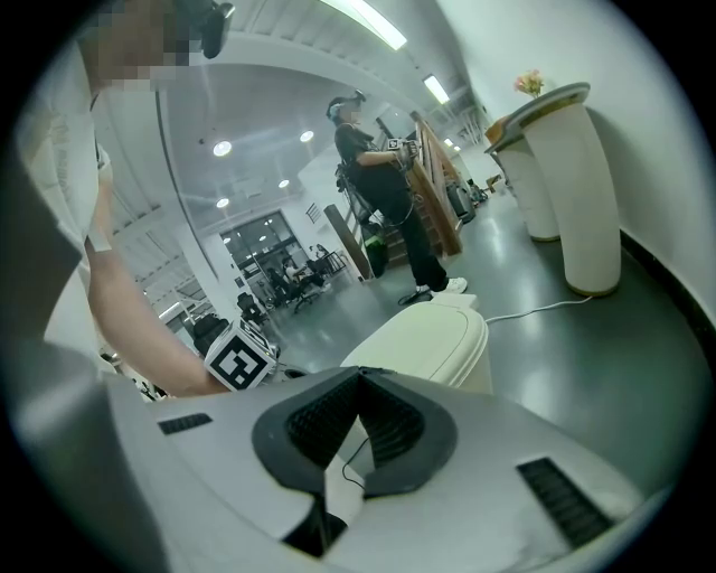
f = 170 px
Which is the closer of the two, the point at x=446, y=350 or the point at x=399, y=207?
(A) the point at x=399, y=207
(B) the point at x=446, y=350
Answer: (B)
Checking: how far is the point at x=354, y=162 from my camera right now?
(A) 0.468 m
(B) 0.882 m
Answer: (B)
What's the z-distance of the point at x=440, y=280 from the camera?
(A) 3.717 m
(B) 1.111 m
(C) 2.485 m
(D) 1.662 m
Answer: (B)
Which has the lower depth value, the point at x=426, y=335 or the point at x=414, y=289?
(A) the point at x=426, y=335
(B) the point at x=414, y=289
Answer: (A)
